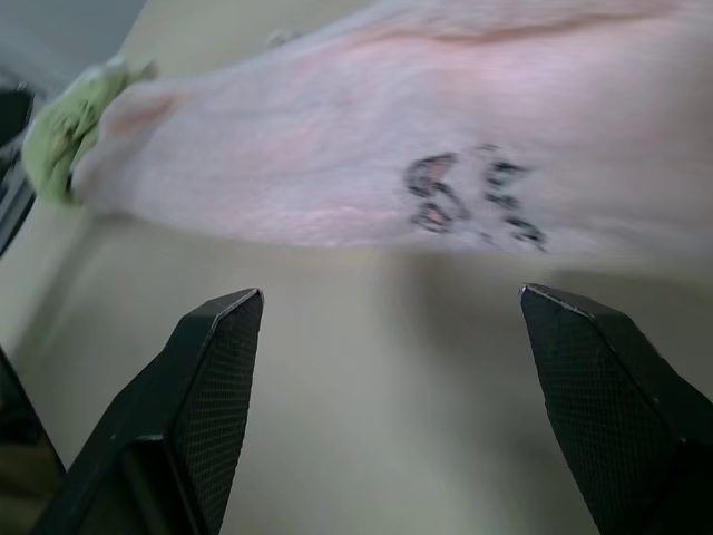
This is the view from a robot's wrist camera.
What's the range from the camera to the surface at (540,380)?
9.0 centimeters.
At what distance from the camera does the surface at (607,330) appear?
7.1 centimeters.
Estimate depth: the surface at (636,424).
6.2 centimeters.
